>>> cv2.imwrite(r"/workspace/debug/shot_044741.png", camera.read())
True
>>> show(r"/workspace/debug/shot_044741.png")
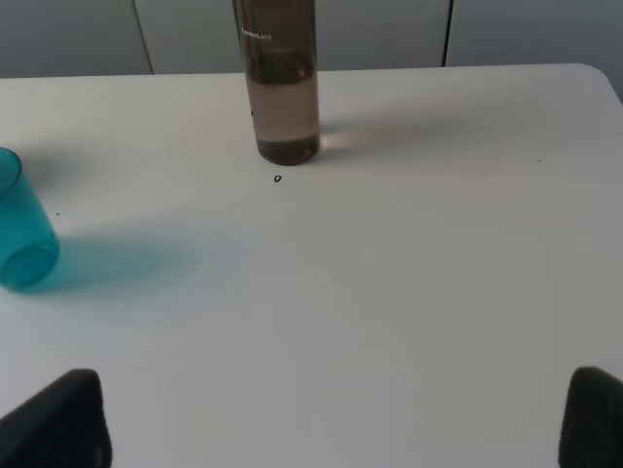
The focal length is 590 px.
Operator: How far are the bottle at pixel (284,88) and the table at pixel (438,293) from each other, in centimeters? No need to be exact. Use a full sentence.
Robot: A straight line from the bottle at pixel (284,88) to the table at pixel (438,293) would be 20 cm long.
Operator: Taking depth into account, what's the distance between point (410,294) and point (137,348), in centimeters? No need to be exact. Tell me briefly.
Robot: The straight-line distance between point (410,294) and point (137,348) is 18 cm.
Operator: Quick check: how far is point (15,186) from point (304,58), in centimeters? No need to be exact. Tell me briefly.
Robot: Point (15,186) and point (304,58) are 22 cm apart.
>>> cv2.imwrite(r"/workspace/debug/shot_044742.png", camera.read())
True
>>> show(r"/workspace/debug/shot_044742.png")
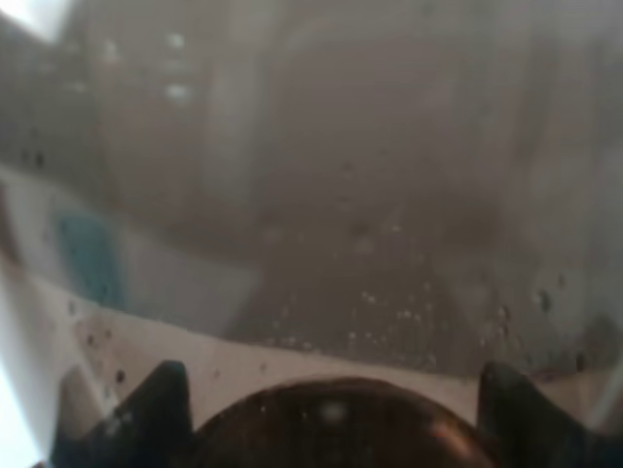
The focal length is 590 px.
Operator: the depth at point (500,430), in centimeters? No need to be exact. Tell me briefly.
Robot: The camera sees point (500,430) at a depth of 11 cm.
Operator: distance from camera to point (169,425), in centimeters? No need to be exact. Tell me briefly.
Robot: Point (169,425) appears at a camera distance of 10 cm.
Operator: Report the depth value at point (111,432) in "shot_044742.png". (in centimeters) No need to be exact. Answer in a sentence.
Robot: The distance between the camera and point (111,432) in "shot_044742.png" comes out to 9 cm.
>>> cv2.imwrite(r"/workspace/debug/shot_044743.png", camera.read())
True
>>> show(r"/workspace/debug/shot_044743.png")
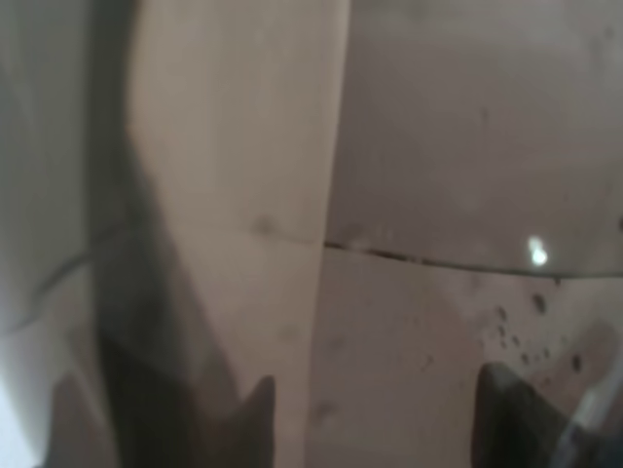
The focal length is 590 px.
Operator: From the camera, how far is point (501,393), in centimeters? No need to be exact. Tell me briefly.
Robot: Point (501,393) lies at roughly 11 cm from the camera.
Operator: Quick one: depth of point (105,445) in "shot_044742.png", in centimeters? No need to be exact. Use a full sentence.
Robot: The distance from the camera to point (105,445) in "shot_044742.png" is 9 cm.
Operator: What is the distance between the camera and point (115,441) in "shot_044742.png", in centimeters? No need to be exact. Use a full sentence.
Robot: The range from the camera to point (115,441) in "shot_044742.png" is 9 cm.
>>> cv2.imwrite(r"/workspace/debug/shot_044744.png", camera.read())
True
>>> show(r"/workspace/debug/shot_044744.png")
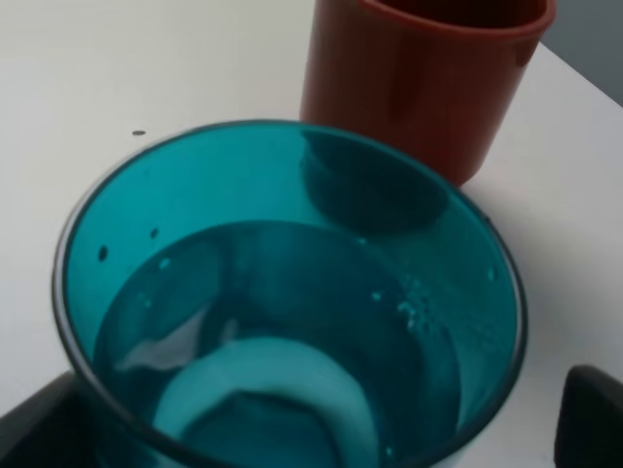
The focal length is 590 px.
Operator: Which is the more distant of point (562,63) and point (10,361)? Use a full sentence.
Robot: Looking at point (562,63) and point (10,361), the one further back is point (562,63).
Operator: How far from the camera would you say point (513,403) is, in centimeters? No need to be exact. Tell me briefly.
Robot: Measured from the camera, point (513,403) is 19 cm away.
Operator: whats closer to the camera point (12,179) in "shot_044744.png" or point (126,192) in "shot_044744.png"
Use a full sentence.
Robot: Depth-wise, of point (12,179) in "shot_044744.png" and point (126,192) in "shot_044744.png", the nearer is point (126,192) in "shot_044744.png".
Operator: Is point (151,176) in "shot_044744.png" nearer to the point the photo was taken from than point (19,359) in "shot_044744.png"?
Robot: yes
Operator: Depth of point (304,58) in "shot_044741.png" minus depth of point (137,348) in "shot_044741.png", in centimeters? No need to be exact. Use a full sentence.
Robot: Point (304,58) in "shot_044741.png" is farther from the camera than point (137,348) in "shot_044741.png" by 7 cm.
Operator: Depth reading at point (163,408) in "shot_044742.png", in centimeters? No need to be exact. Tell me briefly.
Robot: Point (163,408) in "shot_044742.png" lies at roughly 10 cm from the camera.
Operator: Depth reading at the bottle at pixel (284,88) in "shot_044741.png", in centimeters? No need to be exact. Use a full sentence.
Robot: The distance between the camera and the bottle at pixel (284,88) in "shot_044741.png" comes out to 46 cm.
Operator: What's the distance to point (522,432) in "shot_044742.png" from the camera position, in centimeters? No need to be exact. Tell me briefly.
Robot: The depth of point (522,432) in "shot_044742.png" is 10 cm.
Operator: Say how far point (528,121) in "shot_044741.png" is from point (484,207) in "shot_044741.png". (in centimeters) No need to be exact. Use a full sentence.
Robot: The vector from point (528,121) in "shot_044741.png" to point (484,207) in "shot_044741.png" has a length of 13 cm.
